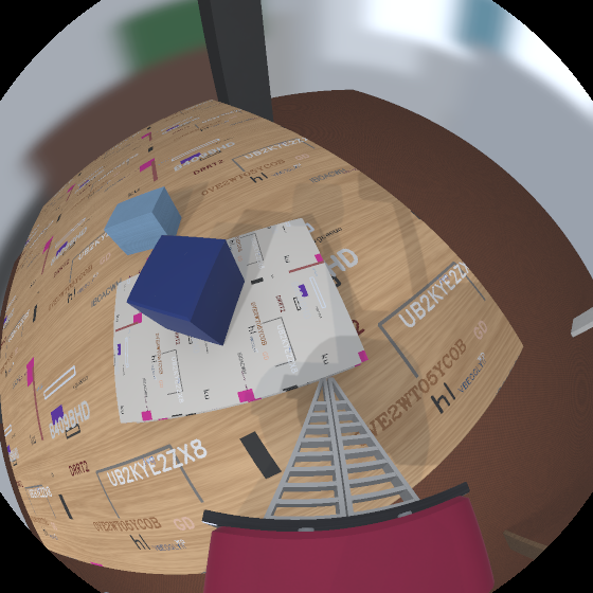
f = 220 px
What's the distance from my viewpoint to the book at x=261, y=341?
=> approx. 13.2 centimetres
What's the distance from my viewpoint to point x=429, y=202?
=> approx. 153.8 centimetres
What's the distance from my viewpoint to the block at x=190, y=286?
=> approx. 9.7 centimetres
What's the distance from my viewpoint to point x=397, y=315?
=> approx. 15.7 centimetres
What's the distance from my viewpoint to point x=460, y=468?
=> approx. 69.8 centimetres
What's the distance from my viewpoint to point x=425, y=205?
=> approx. 151.7 centimetres
